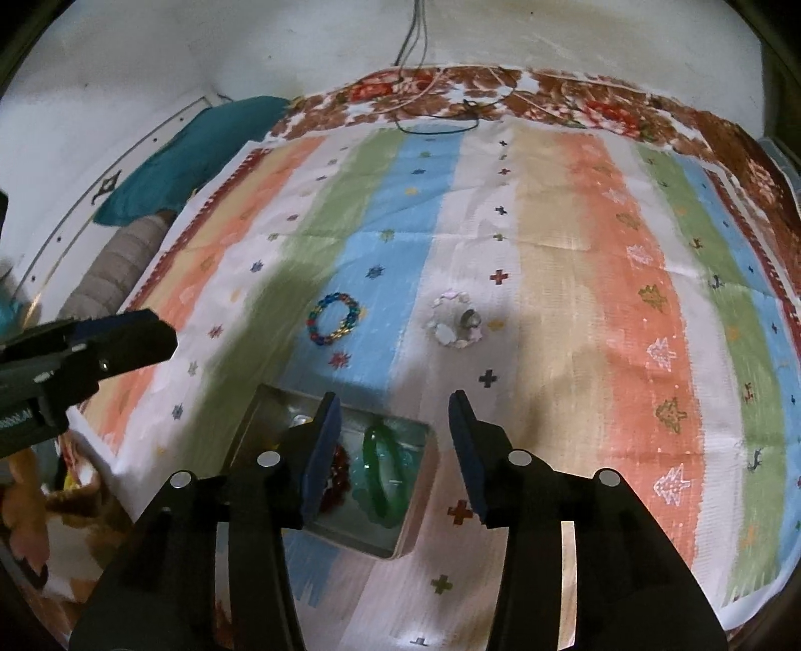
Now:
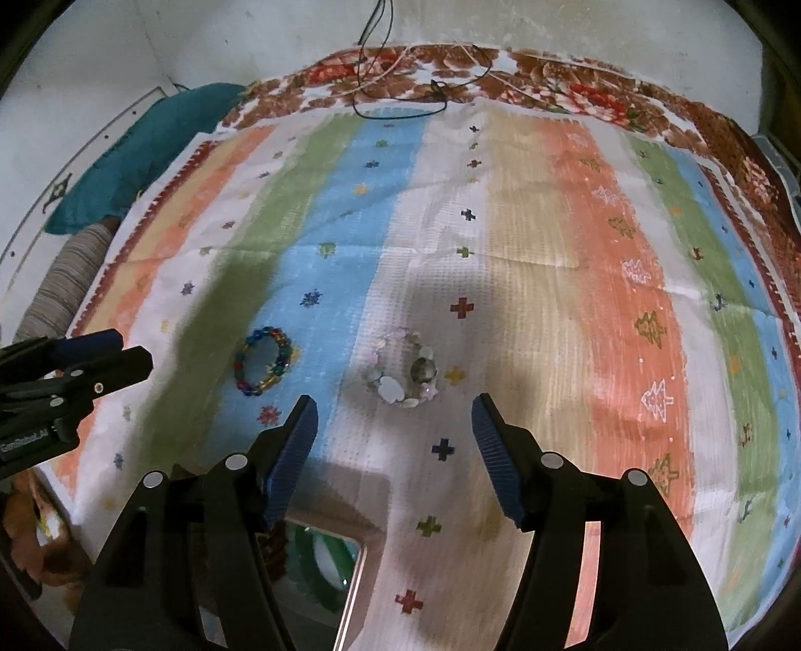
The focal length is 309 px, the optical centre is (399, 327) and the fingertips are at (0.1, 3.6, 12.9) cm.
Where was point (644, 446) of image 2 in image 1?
[652, 387]
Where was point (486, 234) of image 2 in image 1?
[516, 225]
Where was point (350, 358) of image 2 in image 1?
[410, 313]
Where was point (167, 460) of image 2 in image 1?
[236, 402]
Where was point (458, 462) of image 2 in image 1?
[500, 388]
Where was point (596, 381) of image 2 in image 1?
[608, 334]
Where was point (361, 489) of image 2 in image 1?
[421, 412]
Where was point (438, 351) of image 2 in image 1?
[481, 308]
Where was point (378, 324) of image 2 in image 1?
[432, 288]
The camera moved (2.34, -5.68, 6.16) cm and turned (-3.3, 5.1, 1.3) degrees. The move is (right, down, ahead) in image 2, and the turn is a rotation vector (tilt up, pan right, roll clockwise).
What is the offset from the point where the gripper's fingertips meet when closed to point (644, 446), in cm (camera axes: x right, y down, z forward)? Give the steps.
Match in image 1: (652, 387)
Lens distortion: too large to triangulate
Depth ≈ 17.4 cm
Right of the camera ≈ 19.5 cm
Down from the camera ≈ 9.5 cm
From the fingertips = (right, down, depth) - fingertips = (19.5, 9.5, 17.4) - (0.1, 3.6, 12.9) = (19.4, 5.9, 4.5) cm
Between the fingers? no
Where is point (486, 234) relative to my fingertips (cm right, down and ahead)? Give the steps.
Match in image 1: (516, 225)
Lens distortion: too large to triangulate
Depth ≈ 29.0 cm
Right of the camera ≈ 8.7 cm
Down from the camera ≈ -9.2 cm
From the fingertips = (right, down, depth) - fingertips = (8.7, -9.2, 29.0) - (0.1, 3.6, 12.9) = (8.6, -12.8, 16.1) cm
Between the fingers? no
